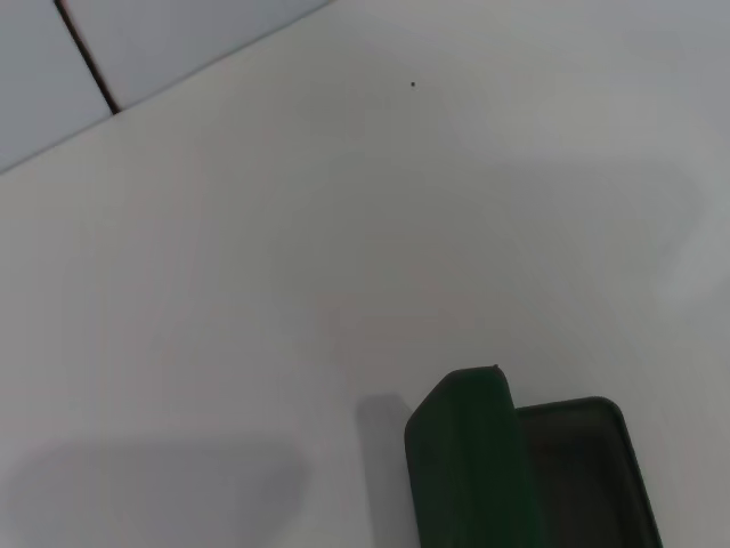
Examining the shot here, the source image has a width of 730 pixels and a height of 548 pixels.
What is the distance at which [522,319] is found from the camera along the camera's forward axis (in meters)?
0.291

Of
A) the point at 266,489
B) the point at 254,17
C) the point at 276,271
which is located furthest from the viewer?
the point at 254,17

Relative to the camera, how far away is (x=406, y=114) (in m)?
0.338

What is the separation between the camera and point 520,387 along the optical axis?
278 mm

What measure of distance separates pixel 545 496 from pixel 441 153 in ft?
0.521

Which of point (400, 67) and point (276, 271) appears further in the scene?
point (400, 67)

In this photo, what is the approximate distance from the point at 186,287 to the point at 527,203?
0.156m

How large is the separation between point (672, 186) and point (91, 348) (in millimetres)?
264

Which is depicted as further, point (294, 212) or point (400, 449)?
point (294, 212)

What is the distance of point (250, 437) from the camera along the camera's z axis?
0.272 meters

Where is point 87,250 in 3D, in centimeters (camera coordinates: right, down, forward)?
(-12.0, -1.2, 31.1)

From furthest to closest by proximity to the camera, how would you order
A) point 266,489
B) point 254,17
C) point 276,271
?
point 254,17, point 276,271, point 266,489

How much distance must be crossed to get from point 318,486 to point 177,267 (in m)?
0.114

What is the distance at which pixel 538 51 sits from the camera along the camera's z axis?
0.353m

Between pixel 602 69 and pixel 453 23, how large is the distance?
79mm

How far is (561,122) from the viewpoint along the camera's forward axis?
0.334 m

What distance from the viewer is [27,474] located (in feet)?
0.882

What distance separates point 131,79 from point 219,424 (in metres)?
0.172

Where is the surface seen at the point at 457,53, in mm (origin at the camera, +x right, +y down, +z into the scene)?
(51, -114, 354)

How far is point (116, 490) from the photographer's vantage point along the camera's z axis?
0.871 feet

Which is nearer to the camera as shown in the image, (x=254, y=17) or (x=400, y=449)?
(x=400, y=449)

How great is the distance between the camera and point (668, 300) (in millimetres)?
293

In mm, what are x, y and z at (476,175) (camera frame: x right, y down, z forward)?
(55, -48, 323)
